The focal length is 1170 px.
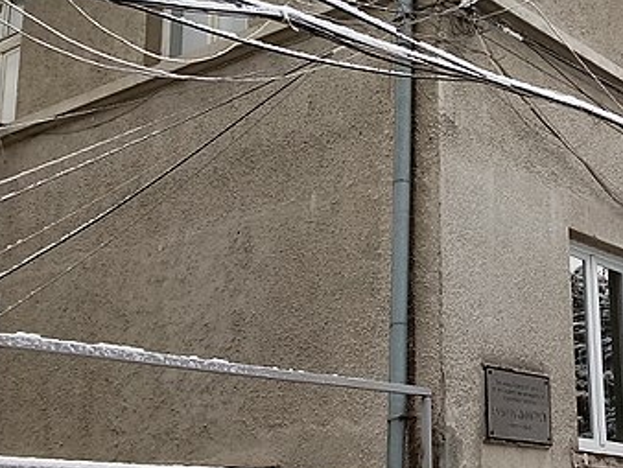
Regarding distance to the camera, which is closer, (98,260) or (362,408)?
(362,408)

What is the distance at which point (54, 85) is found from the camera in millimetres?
10619

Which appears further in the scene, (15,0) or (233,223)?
(15,0)

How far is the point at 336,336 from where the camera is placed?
746 centimetres

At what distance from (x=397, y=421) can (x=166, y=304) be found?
2.50 meters

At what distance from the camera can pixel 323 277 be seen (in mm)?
7633

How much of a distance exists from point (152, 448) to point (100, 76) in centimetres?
345

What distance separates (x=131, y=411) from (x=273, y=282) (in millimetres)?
1604

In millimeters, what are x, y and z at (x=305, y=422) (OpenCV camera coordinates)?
(-36, 1197, 7454)

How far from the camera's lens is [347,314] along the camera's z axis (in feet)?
24.3

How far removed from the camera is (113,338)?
29.8 feet

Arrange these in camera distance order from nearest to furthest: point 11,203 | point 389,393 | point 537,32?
point 389,393 → point 537,32 → point 11,203

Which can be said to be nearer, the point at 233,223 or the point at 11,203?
the point at 233,223

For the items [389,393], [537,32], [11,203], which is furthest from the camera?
[11,203]

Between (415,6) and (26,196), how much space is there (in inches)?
168

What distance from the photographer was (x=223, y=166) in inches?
340

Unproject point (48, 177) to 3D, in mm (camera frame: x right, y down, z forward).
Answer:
(-2191, -473, 10217)

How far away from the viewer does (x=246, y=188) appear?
27.5ft

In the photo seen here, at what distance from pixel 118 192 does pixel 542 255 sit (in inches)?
137

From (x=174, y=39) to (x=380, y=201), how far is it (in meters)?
3.27

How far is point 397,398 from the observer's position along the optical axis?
692 cm

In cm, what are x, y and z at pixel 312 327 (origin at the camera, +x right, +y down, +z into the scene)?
(1, 60, 761)

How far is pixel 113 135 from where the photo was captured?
9.75 meters
